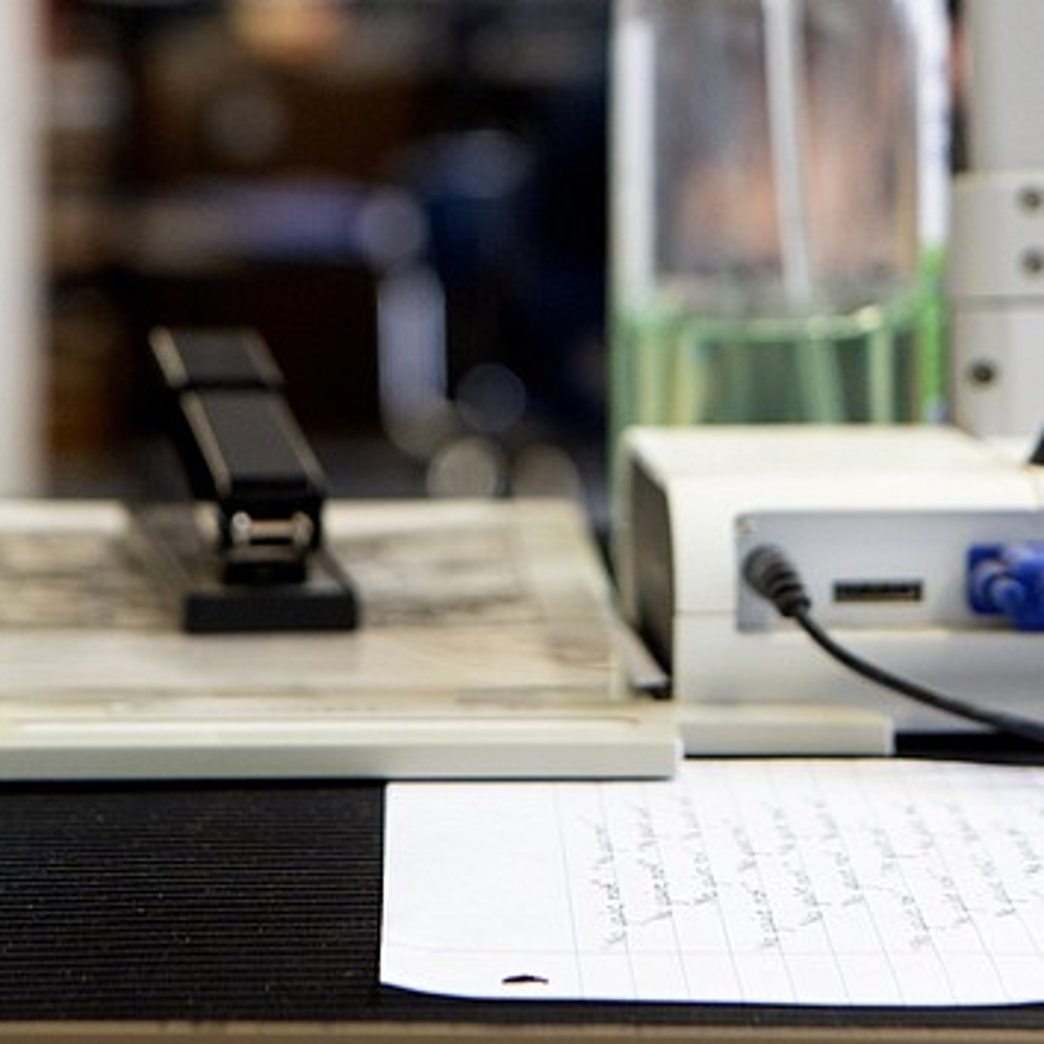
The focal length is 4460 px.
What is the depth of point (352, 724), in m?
0.89
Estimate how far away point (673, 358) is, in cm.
106.1
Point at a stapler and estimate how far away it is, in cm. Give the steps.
Pixel: (243, 493)
Edges: (199, 331), (278, 629)
Size in pixels = sqrt((278 - 199)^2 + (629 - 331)^2) = 308 px
True size: about 6.7 cm
Distance = focal length * true size / size in pixels = 4460 * 6.7 / 308 = 97.0 cm
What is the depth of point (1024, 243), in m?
1.00
